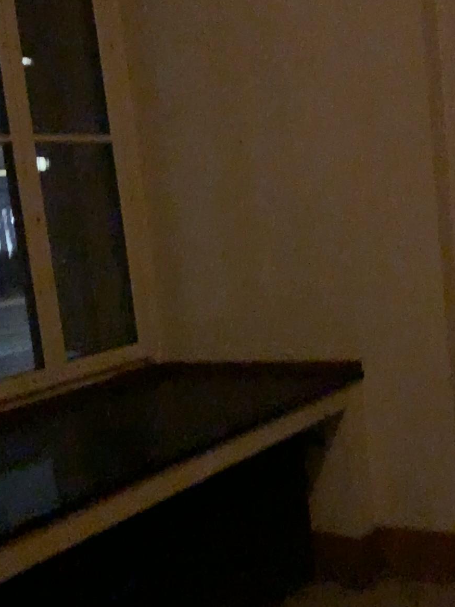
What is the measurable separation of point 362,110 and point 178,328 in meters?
1.36

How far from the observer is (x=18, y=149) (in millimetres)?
3305

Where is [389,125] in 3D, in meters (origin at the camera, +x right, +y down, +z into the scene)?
(0.65, -0.72, 3.30)

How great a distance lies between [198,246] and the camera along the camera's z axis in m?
3.87

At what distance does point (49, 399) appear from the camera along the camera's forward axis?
350 cm

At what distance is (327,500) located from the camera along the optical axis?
3545mm

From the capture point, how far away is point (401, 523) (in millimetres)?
3533

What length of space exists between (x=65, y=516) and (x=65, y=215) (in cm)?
214

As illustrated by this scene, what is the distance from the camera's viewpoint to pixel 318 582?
11.6 feet

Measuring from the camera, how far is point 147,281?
395 cm

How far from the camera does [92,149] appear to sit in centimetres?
395

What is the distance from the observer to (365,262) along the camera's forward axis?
3.45 meters

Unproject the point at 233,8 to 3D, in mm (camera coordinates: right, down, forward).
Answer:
(26, -1278, 3588)

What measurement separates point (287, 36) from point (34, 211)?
128 centimetres

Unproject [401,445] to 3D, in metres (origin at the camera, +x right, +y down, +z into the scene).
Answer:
(0.74, 0.61, 3.49)

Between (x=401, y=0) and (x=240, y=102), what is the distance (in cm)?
81
